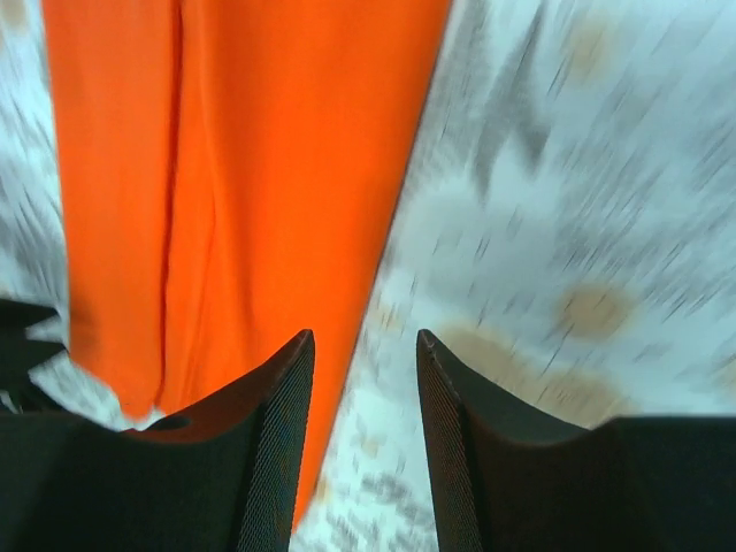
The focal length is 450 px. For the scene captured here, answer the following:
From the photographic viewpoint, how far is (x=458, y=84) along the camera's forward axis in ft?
0.502

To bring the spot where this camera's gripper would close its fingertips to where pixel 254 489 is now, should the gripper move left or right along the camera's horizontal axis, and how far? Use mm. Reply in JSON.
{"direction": "left", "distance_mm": 17}

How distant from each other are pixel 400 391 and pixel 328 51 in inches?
5.80

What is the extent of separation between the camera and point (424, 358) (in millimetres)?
123

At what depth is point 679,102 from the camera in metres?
0.124

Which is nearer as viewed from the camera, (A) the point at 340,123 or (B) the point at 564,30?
(B) the point at 564,30

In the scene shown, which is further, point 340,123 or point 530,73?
point 340,123

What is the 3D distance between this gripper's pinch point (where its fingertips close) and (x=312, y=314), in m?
0.075

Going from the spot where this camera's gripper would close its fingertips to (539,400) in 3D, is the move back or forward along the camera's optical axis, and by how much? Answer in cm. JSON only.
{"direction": "forward", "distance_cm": 2.6}

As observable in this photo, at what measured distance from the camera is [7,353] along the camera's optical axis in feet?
0.946

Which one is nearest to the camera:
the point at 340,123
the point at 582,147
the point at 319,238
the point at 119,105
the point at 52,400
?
the point at 582,147

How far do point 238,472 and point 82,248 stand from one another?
0.311m

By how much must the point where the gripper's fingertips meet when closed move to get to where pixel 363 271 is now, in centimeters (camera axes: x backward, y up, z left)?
(-4.7, 2.3, 0.1)

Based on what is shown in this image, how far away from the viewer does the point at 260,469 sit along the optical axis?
0.250 feet

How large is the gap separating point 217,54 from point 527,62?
0.128 meters

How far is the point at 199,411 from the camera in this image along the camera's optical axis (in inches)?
3.19

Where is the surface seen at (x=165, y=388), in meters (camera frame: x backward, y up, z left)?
(-0.317, -0.075, 0.143)

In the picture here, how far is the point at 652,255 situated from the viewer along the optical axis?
0.139 m

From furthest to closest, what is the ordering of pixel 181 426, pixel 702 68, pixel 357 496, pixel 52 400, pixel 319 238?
pixel 52 400
pixel 357 496
pixel 319 238
pixel 702 68
pixel 181 426

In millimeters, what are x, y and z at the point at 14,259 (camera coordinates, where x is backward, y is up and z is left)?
(-399, 20, 316)

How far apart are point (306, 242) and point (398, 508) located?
0.492ft

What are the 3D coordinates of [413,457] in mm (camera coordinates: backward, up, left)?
(-221, -86, -22)

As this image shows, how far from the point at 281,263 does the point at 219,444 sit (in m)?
0.164

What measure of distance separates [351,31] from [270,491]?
0.492 ft

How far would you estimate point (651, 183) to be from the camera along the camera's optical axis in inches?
5.25

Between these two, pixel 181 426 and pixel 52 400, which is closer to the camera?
pixel 181 426

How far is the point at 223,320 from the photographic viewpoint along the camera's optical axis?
9.93 inches
